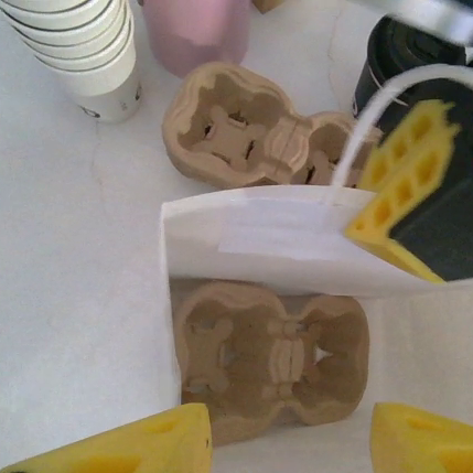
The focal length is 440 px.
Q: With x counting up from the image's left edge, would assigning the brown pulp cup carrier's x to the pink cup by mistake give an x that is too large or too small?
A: Too large
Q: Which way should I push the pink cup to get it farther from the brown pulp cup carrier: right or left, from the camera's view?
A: Left
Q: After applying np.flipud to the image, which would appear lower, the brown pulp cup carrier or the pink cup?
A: The pink cup
